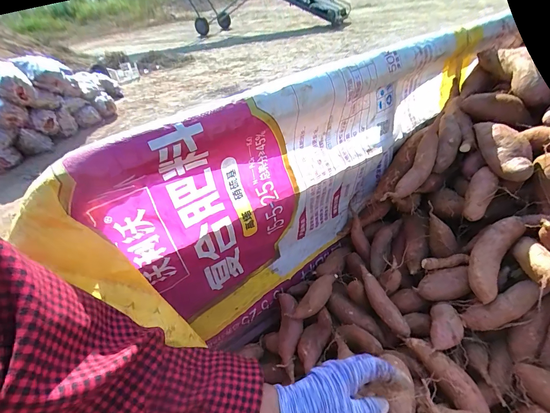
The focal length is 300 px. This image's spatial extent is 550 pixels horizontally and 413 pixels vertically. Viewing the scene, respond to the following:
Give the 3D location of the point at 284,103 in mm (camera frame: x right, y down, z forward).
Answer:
(12, -141, 413)

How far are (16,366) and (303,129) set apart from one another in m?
0.41

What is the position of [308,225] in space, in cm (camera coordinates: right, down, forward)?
(6.4, 3.6, 58.2)

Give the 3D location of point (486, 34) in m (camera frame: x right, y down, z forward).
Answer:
(0.483, -0.394, 0.695)

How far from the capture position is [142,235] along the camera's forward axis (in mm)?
379

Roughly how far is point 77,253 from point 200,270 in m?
0.17

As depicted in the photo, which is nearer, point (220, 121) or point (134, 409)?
point (134, 409)

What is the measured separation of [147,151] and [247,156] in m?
0.14

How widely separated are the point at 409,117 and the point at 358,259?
319 mm

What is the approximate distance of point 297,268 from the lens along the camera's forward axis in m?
0.62

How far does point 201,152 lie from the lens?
0.38 metres

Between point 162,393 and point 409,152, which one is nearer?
point 162,393

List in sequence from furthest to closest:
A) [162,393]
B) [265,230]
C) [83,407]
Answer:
[265,230] > [162,393] > [83,407]

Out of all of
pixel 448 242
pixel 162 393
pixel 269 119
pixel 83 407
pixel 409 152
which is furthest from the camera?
pixel 409 152

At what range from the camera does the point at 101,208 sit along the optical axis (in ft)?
1.13

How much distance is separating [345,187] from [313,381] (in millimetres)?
362

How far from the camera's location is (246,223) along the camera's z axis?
1.530 feet

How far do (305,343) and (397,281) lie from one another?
20.7 centimetres

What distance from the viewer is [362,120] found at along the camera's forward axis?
547mm

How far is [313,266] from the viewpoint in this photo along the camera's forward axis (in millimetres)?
656

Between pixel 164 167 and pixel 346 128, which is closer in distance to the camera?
pixel 164 167

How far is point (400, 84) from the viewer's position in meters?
0.58

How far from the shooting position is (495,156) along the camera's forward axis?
1.741 feet
